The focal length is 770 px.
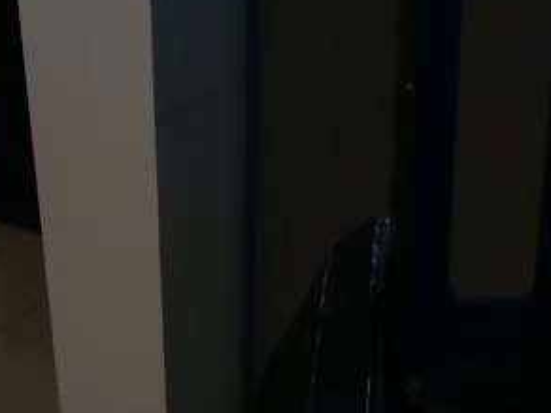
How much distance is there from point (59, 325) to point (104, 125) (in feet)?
0.90

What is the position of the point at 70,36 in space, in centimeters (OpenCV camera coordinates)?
(-19.6, -16.6, 77.5)

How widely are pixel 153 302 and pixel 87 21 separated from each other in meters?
0.30

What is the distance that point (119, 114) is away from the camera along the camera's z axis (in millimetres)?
783

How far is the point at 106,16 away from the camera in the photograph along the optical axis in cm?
74.5

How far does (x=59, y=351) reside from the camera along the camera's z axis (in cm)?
97.0

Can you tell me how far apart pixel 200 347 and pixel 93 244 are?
0.537 feet

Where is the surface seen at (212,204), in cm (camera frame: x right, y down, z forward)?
(-6.5, -0.4, 84.6)

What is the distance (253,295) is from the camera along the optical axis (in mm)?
946

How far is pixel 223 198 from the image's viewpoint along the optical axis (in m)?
0.86

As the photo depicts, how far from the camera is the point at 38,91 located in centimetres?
82.4

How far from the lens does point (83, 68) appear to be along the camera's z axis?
0.78 meters

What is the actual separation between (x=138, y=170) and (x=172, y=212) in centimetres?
5.5

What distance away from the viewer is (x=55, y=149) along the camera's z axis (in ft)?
2.77

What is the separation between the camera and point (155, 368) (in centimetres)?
89.0

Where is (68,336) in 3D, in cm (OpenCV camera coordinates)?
(-23.0, 14.5, 94.9)
